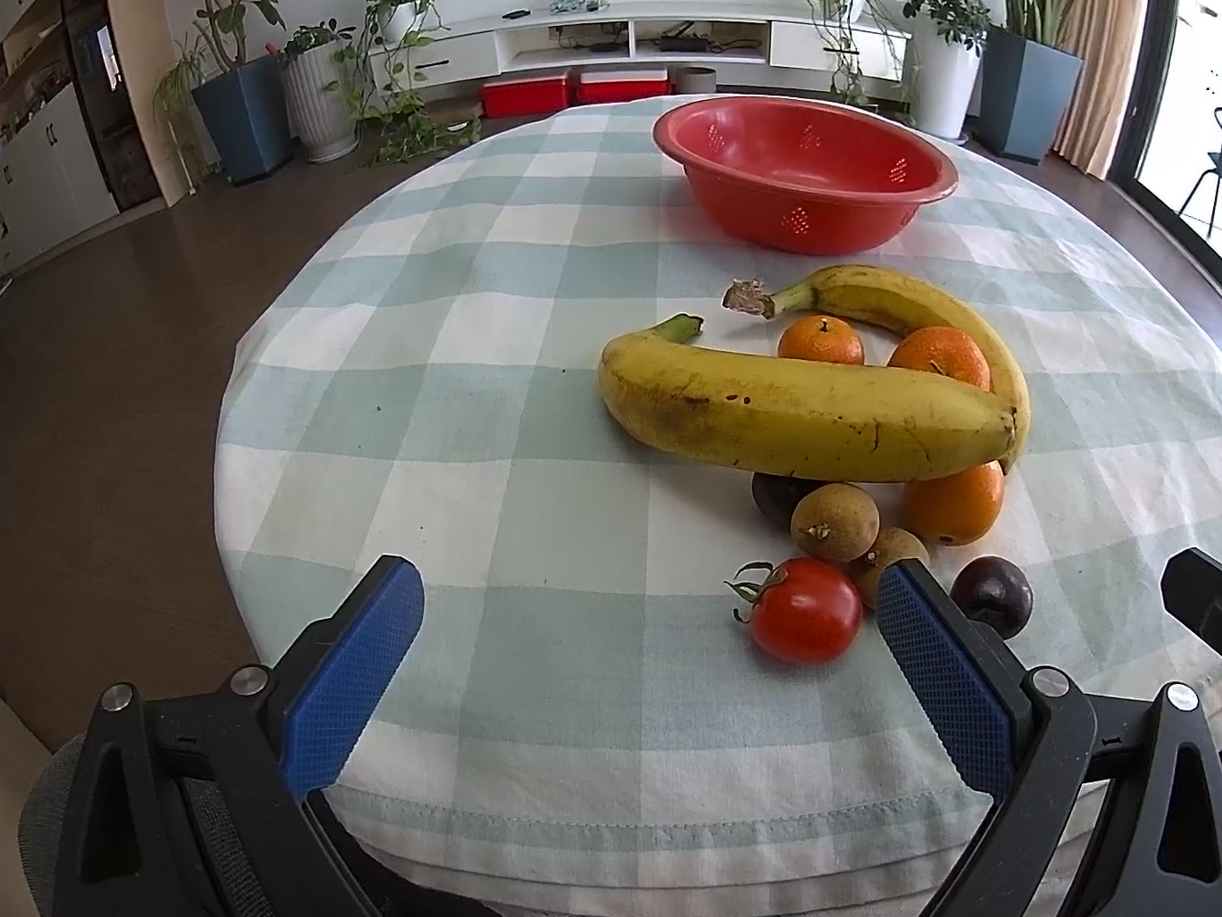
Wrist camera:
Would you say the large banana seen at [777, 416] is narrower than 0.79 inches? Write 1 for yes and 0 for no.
0
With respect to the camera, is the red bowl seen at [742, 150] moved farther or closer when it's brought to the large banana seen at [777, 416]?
closer
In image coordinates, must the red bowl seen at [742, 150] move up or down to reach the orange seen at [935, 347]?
down
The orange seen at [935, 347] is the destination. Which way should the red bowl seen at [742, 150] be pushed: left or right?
right
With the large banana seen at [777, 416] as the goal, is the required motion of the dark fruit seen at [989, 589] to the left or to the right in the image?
left
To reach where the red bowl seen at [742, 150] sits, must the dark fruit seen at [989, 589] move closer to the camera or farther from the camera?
farther
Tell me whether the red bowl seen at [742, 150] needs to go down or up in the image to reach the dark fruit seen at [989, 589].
down
